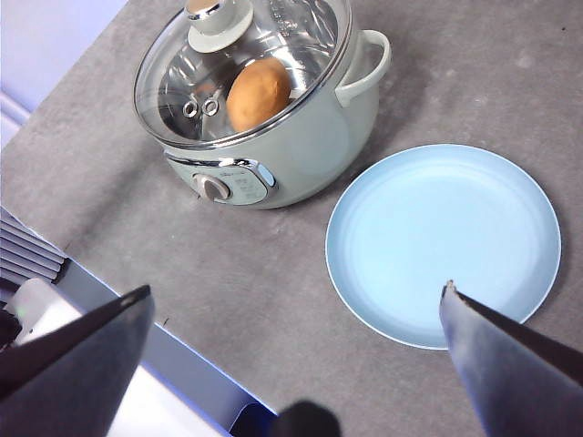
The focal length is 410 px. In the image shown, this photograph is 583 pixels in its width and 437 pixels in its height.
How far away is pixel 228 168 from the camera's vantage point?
1.245ft

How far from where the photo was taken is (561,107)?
0.410 meters

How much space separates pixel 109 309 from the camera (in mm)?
108

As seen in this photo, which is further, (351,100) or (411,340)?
(351,100)

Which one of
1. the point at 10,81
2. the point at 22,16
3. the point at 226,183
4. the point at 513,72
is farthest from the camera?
the point at 10,81

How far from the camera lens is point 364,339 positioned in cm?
37.6

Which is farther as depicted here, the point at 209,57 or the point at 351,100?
the point at 209,57

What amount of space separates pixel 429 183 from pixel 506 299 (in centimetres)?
13.1

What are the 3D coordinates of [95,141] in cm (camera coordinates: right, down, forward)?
(-32.7, -12.2, 66.3)

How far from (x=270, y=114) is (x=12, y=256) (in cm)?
143.8

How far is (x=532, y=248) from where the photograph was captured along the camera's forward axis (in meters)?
0.356

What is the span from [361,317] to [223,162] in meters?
0.188

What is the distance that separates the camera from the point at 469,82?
463mm

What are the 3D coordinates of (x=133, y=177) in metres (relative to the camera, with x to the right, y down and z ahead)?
(-0.237, -0.058, 0.591)

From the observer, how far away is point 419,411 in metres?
0.336

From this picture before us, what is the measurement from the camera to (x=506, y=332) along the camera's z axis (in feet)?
0.327

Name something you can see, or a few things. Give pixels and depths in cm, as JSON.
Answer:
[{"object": "plate", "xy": [444, 240], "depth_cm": 38.6}]

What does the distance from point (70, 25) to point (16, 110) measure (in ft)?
1.037
